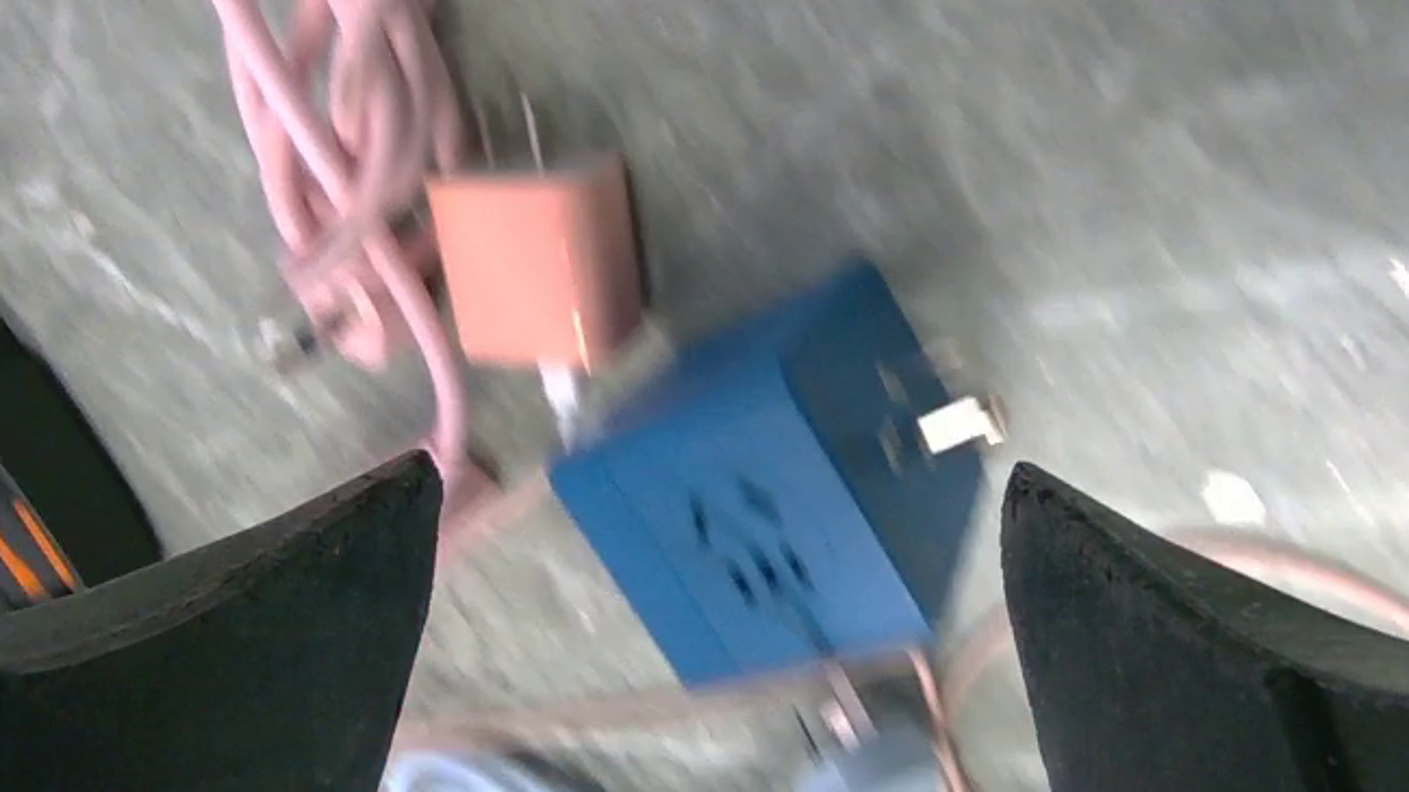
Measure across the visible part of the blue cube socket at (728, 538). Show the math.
Actual size: about 6.5 cm
Edges: (627, 598), (916, 430)
Size in pixels = sqrt((916 - 627)^2 + (598 - 430)^2) = 334 px
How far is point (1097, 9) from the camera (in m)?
0.168
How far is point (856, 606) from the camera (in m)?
0.167
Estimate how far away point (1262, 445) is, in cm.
19.0
